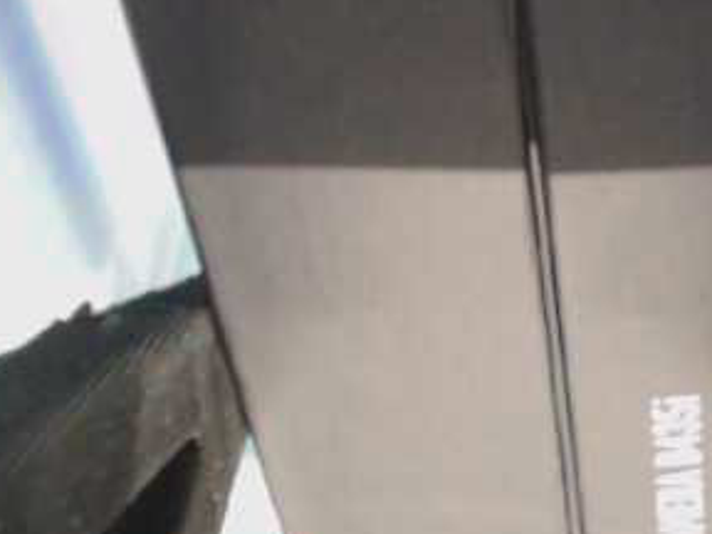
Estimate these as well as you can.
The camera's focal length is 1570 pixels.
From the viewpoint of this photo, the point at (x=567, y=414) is 14.9 centimetres away.
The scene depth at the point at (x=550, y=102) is 12.6 centimetres.
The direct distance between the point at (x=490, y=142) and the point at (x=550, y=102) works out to 0.6 centimetres.
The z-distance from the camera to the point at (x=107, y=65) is 30.2 centimetres.
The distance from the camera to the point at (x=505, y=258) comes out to 13.7 centimetres.
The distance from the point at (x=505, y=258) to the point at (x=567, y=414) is 2.0 centimetres.
